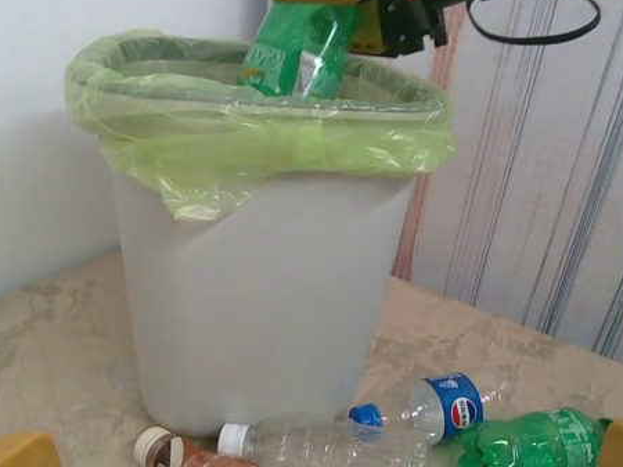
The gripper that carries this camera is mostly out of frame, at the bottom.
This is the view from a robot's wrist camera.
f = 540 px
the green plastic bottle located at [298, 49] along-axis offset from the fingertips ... 12.3 inches.
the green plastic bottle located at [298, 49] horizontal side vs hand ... Left.
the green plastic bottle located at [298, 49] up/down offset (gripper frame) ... Up by 1.4 inches.
